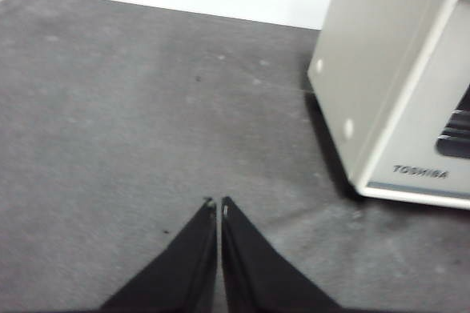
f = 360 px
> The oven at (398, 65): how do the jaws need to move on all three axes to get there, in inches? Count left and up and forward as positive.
(-4.5, 0.9, 5.0)
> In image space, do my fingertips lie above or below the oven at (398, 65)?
below
